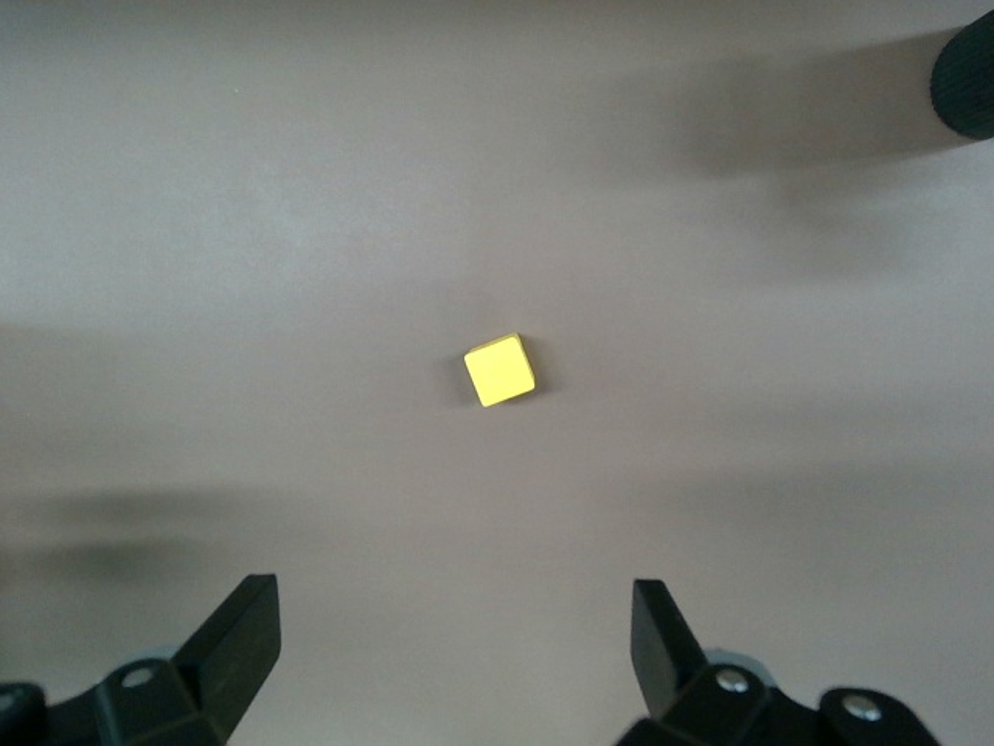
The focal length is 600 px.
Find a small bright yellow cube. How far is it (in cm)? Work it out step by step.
Position in the image: (499, 366)
Edges: (489, 342), (510, 398)
Size in pixels = √((510 − 489)² + (398 − 342)²) = 60 px
Real size ≈ 5.3 cm
Depth = focal length × real size / size in pixels = 600 × 5.3 / 60 = 53.0 cm
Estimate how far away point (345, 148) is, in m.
0.56
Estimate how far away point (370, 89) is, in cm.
54.6
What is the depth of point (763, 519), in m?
0.58
